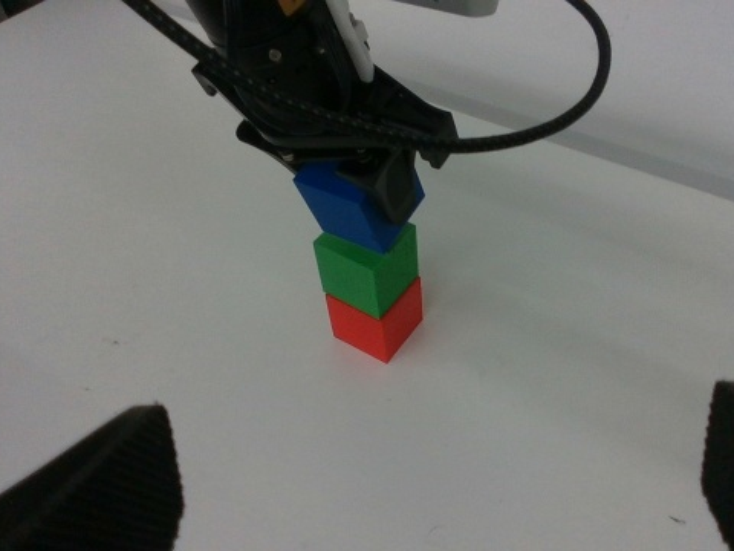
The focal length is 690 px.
depth from camera for the point at (678, 172)
(a) 27.1 inches
(b) 50.2 inches
(a)
What's the depth of the point at (115, 384) in this frame?
(a) 9.7 inches
(b) 20.1 inches
(b)
Compute the depth of the point at (329, 286) in camera coordinates.
(a) 12.2 inches
(b) 18.9 inches
(c) 7.9 inches
(d) 5.1 inches
(b)
Tell me how far into the scene the point at (699, 283) sits, measured from the camera.
(a) 31.4 inches
(b) 45.9 inches
(c) 14.6 inches
(d) 21.4 inches
(d)
Please estimate how far the point at (329, 286) lies from the point at (219, 476).
(a) 25.5 inches
(b) 12.0 inches
(c) 2.6 inches
(d) 5.6 inches
(d)
Any idea how far the point at (678, 172) is from the point at (699, 283)?
(a) 24.1 inches
(b) 43.4 inches
(c) 13.4 inches
(d) 7.4 inches
(d)
